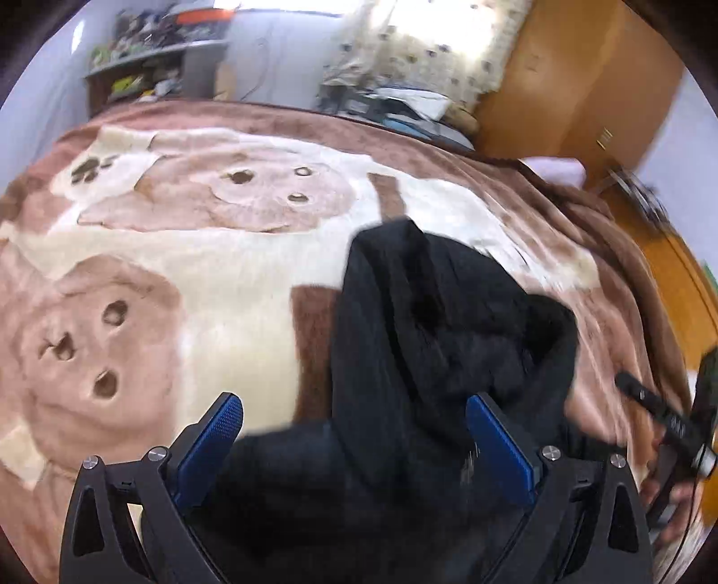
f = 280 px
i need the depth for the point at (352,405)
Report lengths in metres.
about 0.193 metres

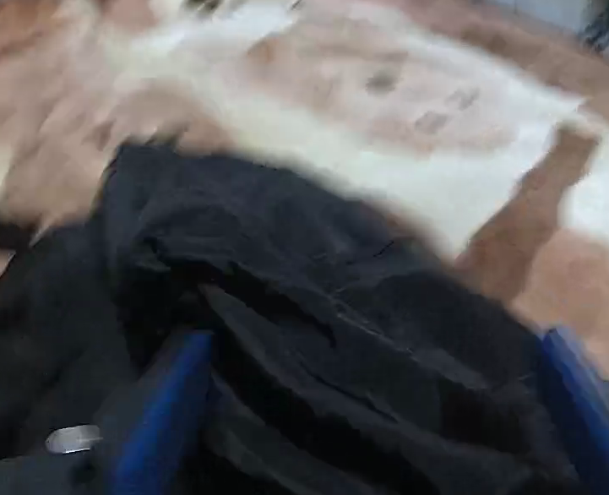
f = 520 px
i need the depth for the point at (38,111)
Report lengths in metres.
about 0.586 metres

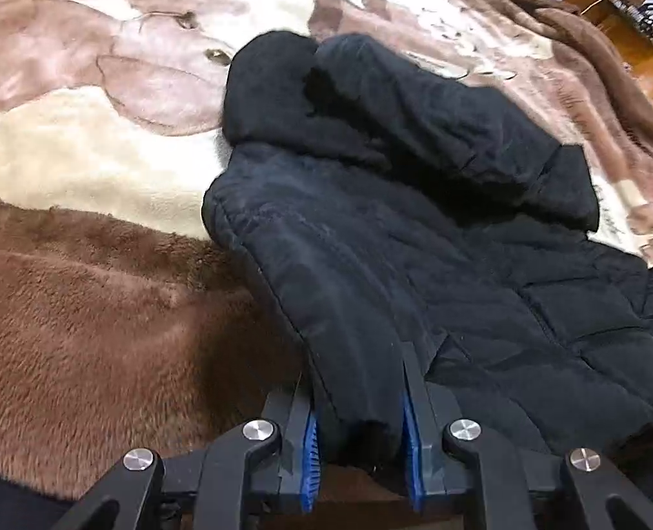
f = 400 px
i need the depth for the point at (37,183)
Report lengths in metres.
about 0.284 metres

